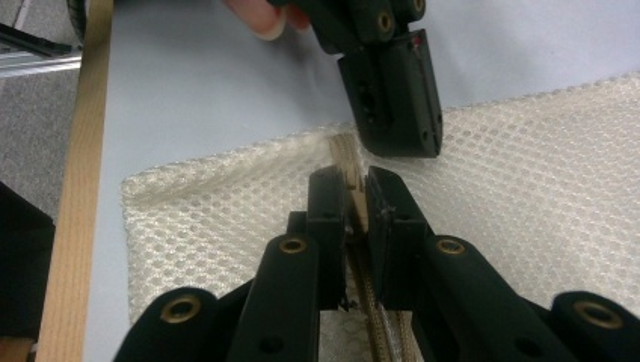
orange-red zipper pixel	No orange-red zipper in this image
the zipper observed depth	0.11 meters
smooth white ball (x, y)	Not visible
